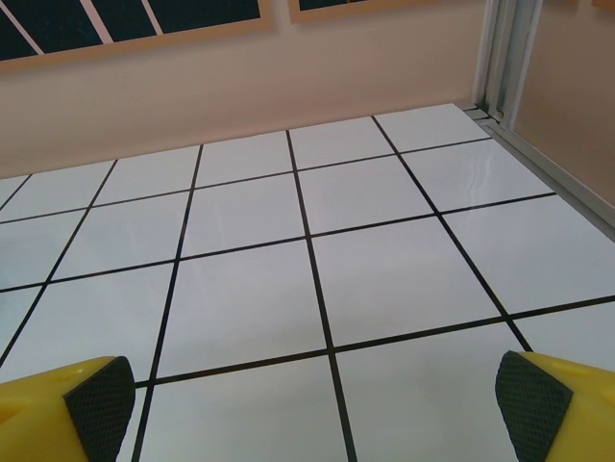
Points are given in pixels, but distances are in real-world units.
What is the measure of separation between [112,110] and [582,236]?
0.473m

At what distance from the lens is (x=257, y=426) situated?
18.3 cm

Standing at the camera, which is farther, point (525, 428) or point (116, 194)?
point (116, 194)

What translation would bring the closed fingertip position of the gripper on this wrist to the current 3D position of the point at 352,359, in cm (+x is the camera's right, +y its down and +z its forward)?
(2.2, 3.3, 11.2)

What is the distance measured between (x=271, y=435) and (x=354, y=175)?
0.235 meters

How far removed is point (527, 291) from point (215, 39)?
383mm

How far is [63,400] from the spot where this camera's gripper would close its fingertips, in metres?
0.053

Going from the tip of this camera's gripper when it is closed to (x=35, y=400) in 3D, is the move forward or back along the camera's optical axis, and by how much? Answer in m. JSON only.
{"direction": "back", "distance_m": 0.023}

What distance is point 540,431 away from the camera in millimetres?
77

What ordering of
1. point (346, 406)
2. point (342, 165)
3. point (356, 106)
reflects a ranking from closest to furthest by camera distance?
point (346, 406) → point (342, 165) → point (356, 106)

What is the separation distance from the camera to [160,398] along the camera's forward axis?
200mm

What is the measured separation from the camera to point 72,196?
15.02 inches

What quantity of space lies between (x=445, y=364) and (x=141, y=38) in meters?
0.422

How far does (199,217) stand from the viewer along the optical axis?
32.8cm

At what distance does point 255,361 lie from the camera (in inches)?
8.32

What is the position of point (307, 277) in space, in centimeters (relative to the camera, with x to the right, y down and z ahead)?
(0.1, 2.9, 25.6)

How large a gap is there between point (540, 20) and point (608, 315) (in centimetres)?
32.7

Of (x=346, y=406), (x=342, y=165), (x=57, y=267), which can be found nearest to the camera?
(x=346, y=406)

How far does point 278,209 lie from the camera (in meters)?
0.323

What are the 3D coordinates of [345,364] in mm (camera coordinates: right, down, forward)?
(21, 69, 203)

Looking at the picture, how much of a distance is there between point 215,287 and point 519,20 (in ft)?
1.359

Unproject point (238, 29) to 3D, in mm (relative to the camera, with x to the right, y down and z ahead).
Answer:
(-73, -221, 405)

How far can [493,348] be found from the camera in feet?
0.653

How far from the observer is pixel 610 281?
0.223 metres

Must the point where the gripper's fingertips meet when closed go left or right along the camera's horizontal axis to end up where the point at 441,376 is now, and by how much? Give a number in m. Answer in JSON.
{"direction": "right", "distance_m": 0.066}

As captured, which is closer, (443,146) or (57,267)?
(57,267)

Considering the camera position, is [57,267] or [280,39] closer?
[57,267]
